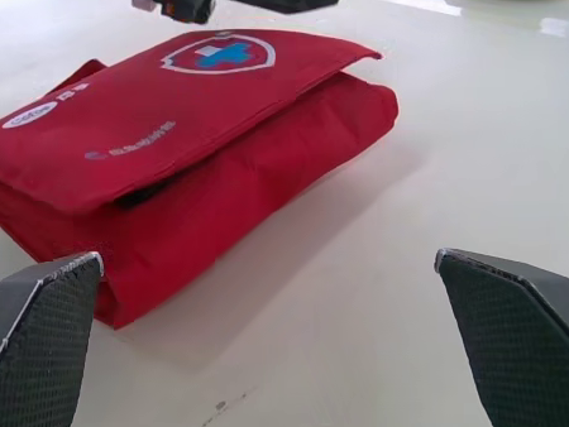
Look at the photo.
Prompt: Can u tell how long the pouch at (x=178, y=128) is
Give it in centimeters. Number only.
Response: 19.4

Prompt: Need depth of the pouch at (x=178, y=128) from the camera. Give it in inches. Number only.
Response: 8.5

